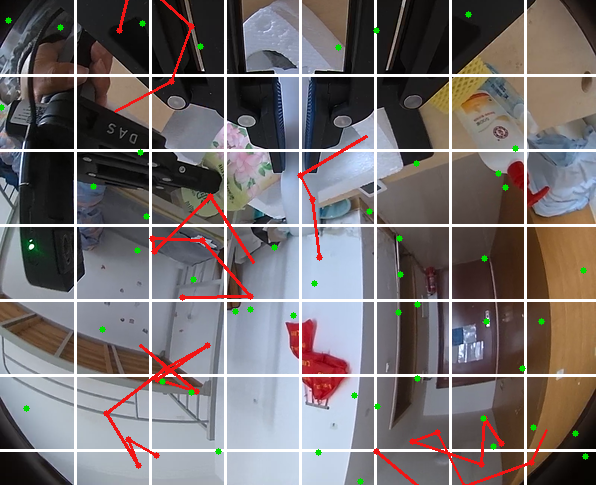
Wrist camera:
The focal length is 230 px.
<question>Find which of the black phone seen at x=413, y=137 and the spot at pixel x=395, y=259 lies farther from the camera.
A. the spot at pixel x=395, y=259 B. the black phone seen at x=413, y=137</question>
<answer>A</answer>
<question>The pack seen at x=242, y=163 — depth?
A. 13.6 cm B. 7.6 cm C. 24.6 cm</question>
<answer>A</answer>
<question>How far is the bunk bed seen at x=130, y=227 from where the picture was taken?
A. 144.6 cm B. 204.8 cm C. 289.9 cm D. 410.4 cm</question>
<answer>A</answer>
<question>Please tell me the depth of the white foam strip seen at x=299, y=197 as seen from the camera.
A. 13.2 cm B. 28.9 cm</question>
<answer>A</answer>
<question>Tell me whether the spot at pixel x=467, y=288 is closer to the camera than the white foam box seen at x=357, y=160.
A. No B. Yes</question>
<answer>A</answer>
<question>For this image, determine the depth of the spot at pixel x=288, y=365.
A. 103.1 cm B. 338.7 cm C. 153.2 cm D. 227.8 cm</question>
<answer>C</answer>
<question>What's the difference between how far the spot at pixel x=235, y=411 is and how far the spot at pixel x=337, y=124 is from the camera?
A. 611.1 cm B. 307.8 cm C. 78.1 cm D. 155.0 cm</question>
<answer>D</answer>
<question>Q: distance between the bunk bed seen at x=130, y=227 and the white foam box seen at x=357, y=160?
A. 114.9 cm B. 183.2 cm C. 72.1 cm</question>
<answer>B</answer>
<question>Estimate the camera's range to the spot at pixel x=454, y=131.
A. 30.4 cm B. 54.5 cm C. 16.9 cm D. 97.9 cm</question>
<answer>A</answer>
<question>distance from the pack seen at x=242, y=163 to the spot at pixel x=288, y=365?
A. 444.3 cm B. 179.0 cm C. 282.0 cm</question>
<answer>B</answer>
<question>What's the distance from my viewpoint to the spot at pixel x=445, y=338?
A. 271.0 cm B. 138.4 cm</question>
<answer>A</answer>
